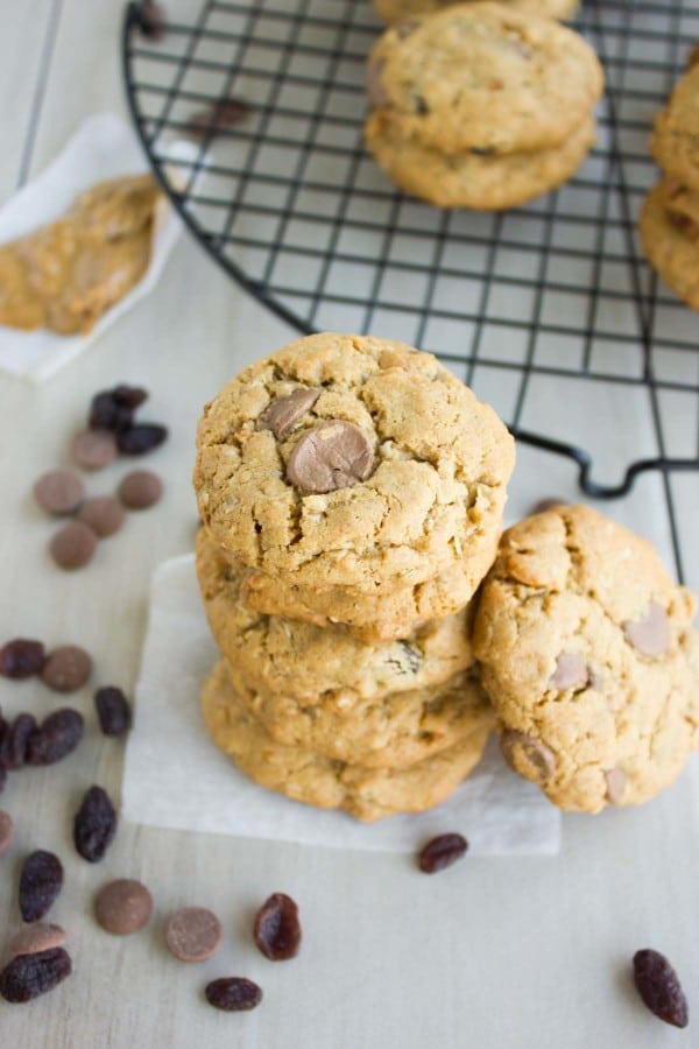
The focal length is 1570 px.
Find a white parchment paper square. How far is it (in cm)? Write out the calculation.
Location: (252, 810)
Edges: (136, 705), (552, 852)
Size in the image = √((552 − 136)² + (852 − 705)²) = 441 px
Real size ≈ 11.4 cm
Distance = focal length × real size ÷ size in the image = 1570 × 11.4 ÷ 441 = 40.6 cm
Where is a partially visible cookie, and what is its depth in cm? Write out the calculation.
Location: (334, 774)
Edges: (211, 734), (456, 786)
Size in the image = √((456 − 211)² + (786 − 734)²) = 250 px
Real size ≈ 6.3 cm
Distance = focal length × real size ÷ size in the image = 1570 × 6.3 ÷ 250 = 39.6 cm
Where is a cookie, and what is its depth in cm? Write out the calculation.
Location: (353, 469)
Edges: (199, 450), (505, 485)
Size in the image = √((505 − 199)² + (485 − 450)²) = 308 px
Real size ≈ 6.6 cm
Distance = focal length × real size ÷ size in the image = 1570 × 6.6 ÷ 308 = 33.6 cm
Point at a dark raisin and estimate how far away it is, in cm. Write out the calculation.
Location: (659, 987)
Edges: (640, 951), (682, 1026)
Size in the image = √((682 − 640)² + (1026 − 951)²) = 86 px
Real size ≈ 2.1 cm
Distance = focal length × real size ÷ size in the image = 1570 × 2.1 ÷ 86 = 38.3 cm
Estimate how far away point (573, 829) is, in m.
0.406
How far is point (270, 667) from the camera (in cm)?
36.8
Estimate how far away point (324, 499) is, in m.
0.331
